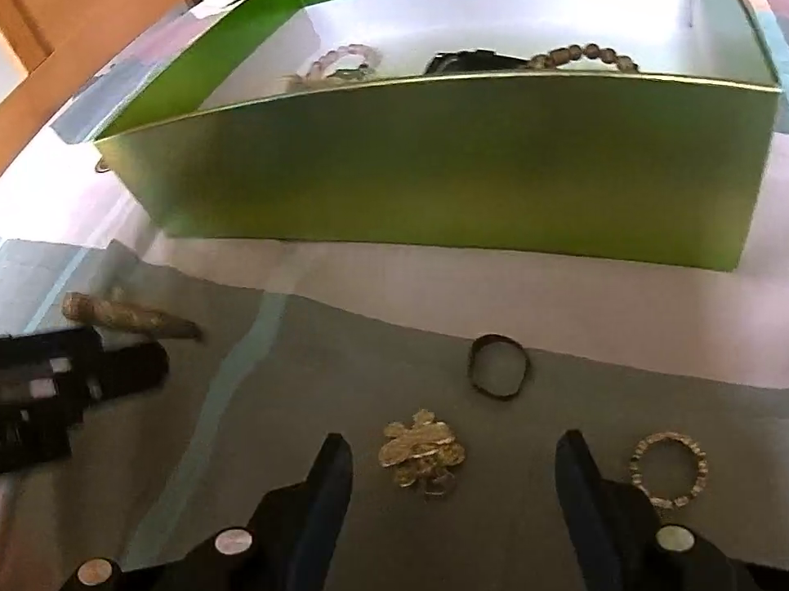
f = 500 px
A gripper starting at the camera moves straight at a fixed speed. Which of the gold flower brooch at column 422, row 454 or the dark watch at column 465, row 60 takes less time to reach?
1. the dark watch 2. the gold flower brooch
2
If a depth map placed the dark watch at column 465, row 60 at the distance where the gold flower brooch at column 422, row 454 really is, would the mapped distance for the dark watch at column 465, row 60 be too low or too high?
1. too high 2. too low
2
